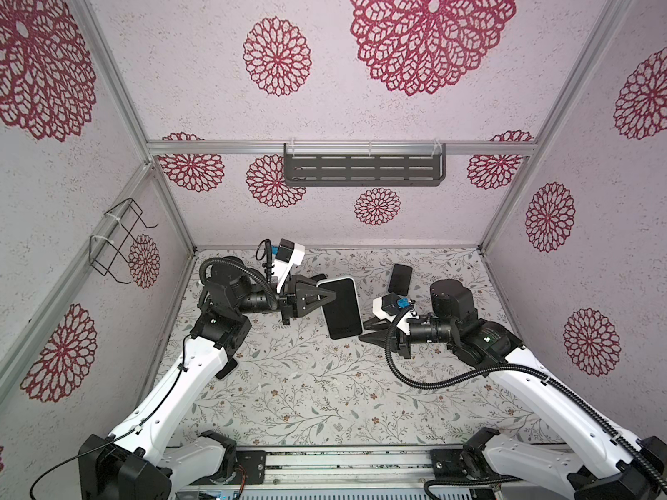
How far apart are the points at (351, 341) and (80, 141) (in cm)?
86.7
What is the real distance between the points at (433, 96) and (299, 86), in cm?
36.4
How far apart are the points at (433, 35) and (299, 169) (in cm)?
49.5
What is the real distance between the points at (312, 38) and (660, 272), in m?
0.916
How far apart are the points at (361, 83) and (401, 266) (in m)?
0.623
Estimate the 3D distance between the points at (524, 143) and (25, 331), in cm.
132.7
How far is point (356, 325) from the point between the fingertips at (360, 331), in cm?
3.0
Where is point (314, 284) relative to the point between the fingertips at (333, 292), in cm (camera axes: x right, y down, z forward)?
-3.7, -1.5, -0.6
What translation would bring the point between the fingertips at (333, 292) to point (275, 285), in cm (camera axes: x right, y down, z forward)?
-10.6, -1.5, -3.9
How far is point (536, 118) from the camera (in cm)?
90.0
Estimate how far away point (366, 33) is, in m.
0.739
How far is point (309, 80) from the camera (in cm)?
81.1
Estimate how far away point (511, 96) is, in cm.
85.3
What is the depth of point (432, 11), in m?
0.709
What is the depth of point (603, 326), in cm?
76.7
